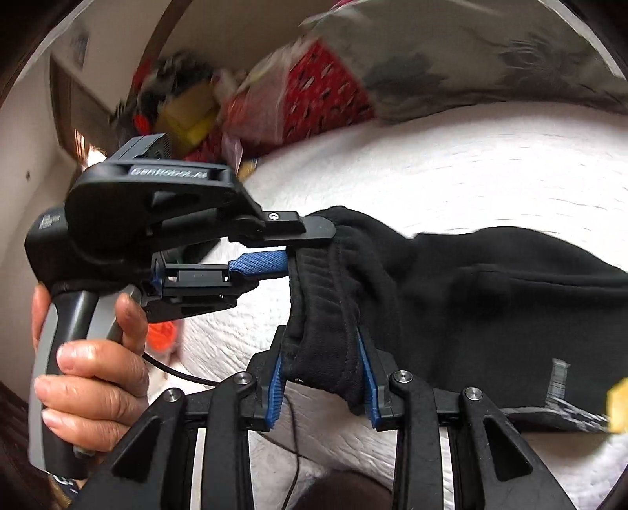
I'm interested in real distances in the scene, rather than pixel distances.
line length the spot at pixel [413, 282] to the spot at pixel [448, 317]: 4.0 centimetres.
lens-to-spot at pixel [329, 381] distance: 10.1 centimetres.
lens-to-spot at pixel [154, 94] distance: 57.9 centimetres.
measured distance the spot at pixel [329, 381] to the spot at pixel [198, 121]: 100.5 centimetres.
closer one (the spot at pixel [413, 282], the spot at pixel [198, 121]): The spot at pixel [413, 282].
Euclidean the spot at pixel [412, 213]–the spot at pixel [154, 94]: 102.1 centimetres.
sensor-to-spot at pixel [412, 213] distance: 25.5 centimetres.
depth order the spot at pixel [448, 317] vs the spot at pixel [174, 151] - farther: The spot at pixel [174, 151].
